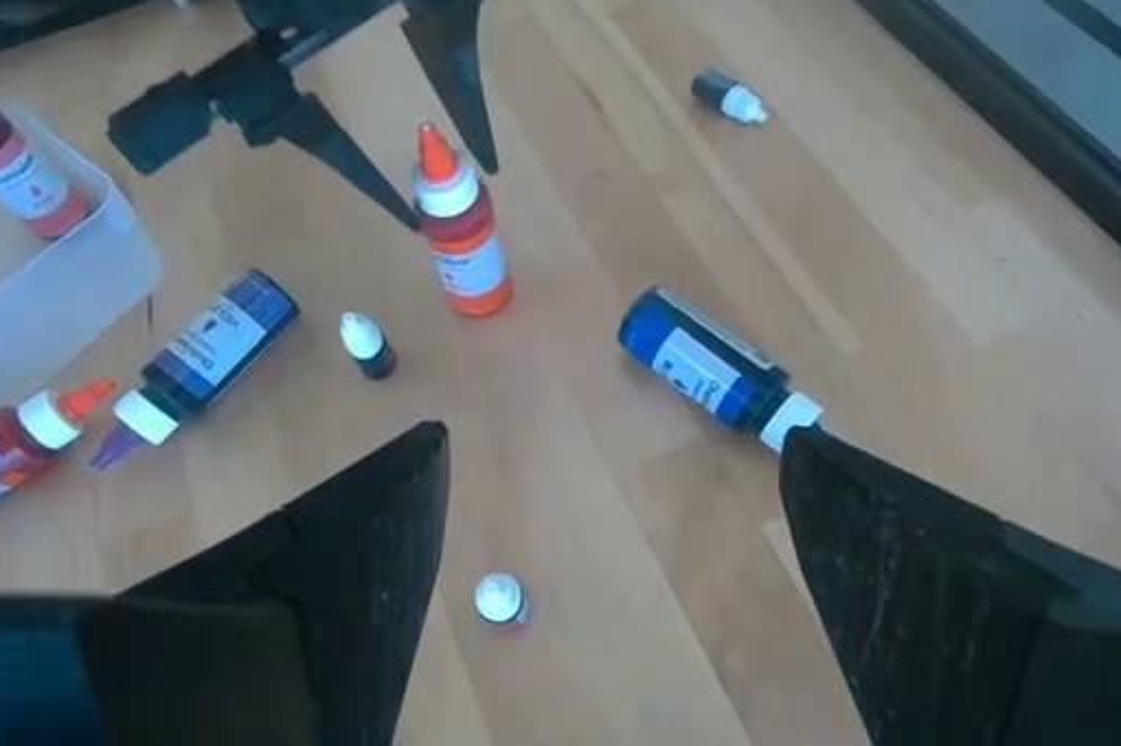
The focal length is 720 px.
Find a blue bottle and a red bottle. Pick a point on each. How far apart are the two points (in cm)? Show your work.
Blue bottle: pixel (231, 332), depth ~ 35.0 cm
Red bottle: pixel (3, 450), depth ~ 33.0 cm
Difference across the image ~ 11.3 cm
Depth difference = 35.0 - 33.0 = 2.0 cm
Straight-line distance = sqrt(difference across the image**2 + depth difference**2) = sqrt(11.3**2 + 2.0**2) = 11.5 cm
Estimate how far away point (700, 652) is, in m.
0.291
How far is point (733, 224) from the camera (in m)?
0.390
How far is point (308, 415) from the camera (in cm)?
35.9
